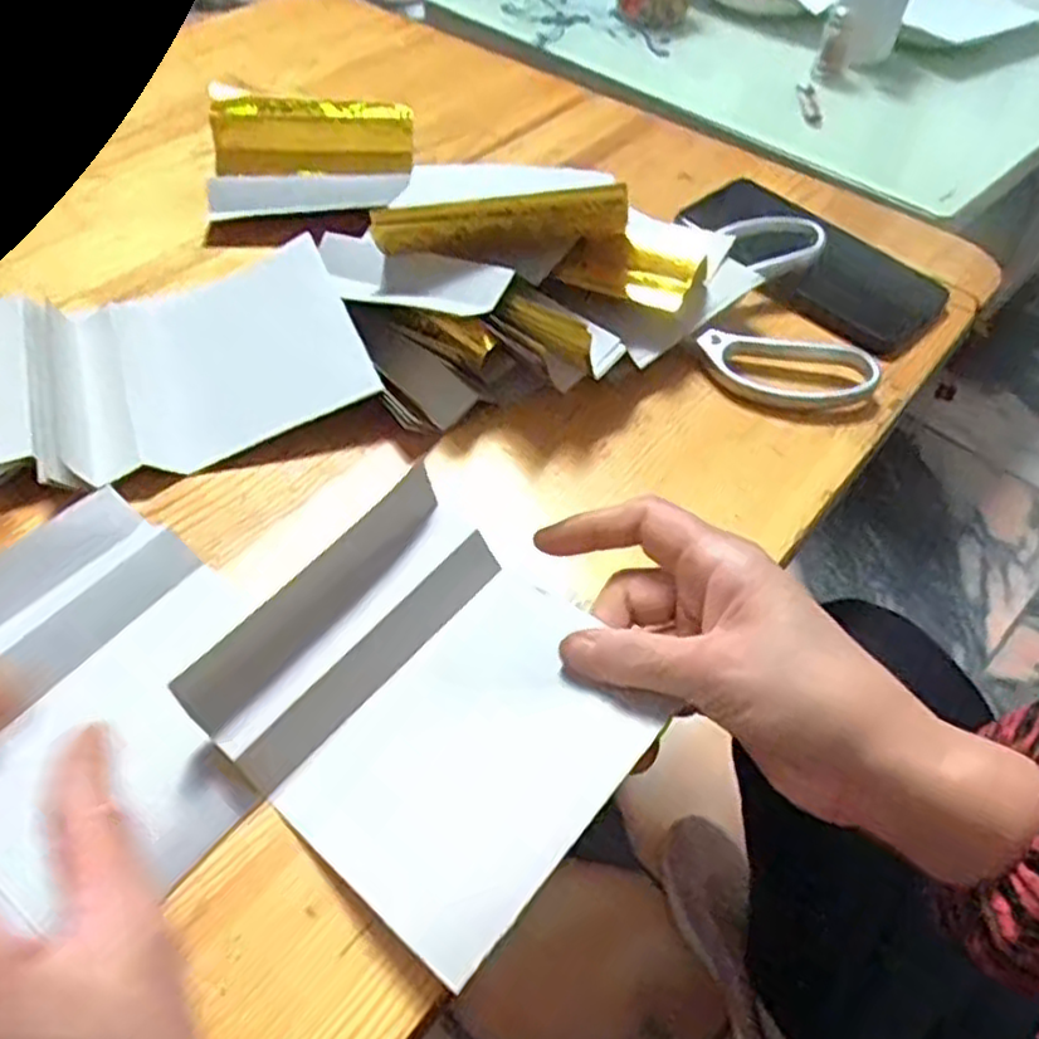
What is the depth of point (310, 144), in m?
0.55
